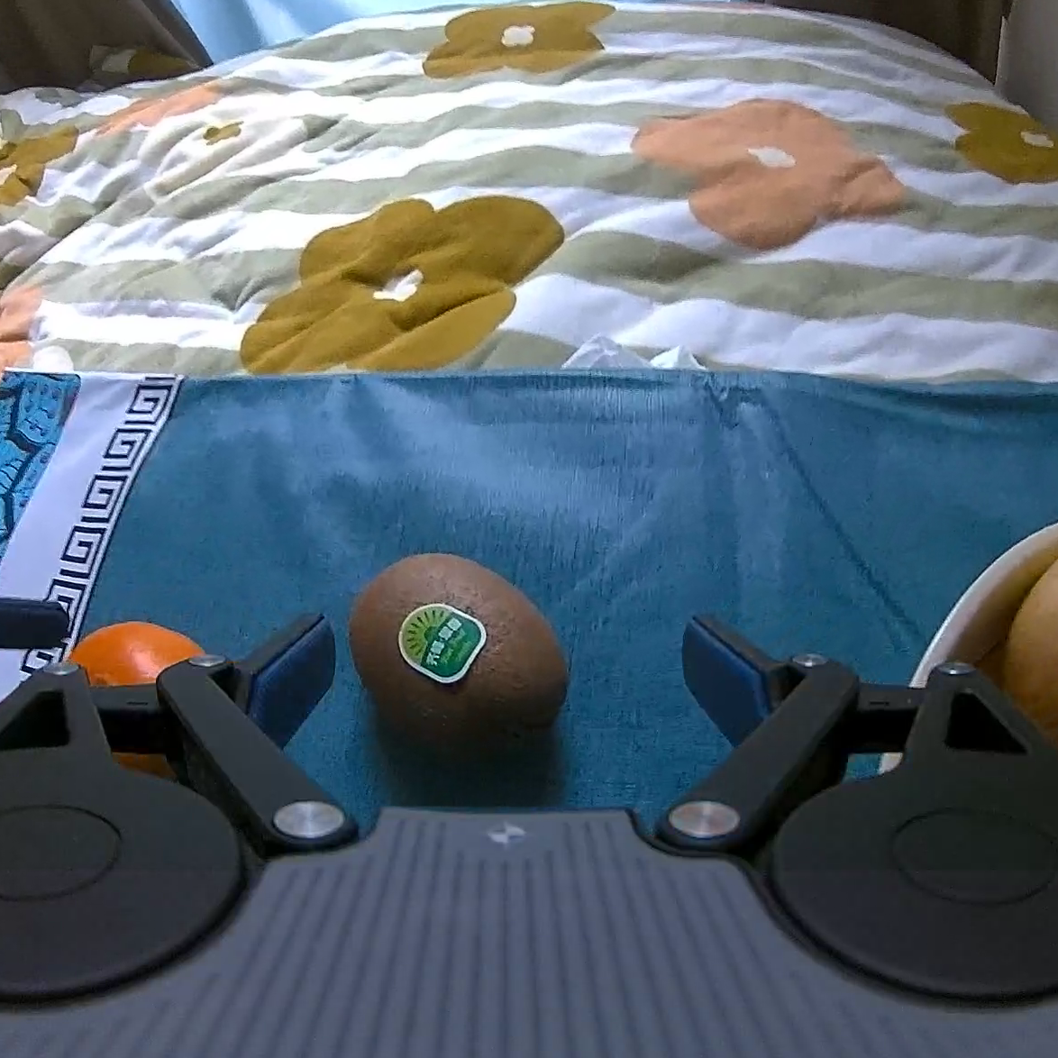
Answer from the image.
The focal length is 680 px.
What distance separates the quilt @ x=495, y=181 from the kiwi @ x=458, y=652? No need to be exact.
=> 59 centimeters.
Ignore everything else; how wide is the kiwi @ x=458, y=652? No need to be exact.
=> 5 centimeters.
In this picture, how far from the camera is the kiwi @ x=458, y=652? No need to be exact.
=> 16 centimeters.
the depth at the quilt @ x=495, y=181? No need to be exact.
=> 64 centimeters.
